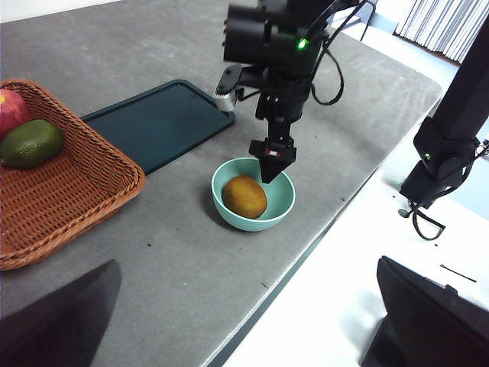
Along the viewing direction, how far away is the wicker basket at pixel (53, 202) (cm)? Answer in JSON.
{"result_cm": 45.6}
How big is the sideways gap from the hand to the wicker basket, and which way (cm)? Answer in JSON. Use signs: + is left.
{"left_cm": 25.8}
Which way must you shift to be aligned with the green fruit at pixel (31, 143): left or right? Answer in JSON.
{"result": "left"}
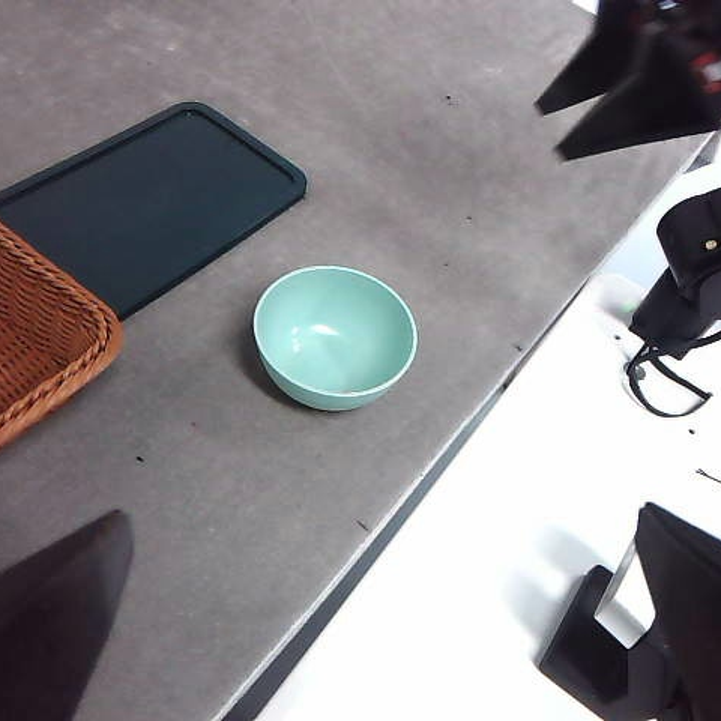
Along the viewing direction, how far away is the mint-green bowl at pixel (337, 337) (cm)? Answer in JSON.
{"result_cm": 54.4}
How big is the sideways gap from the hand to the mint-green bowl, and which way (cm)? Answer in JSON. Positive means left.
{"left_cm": 4.1}
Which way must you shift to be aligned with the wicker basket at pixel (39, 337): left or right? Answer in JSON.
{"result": "left"}
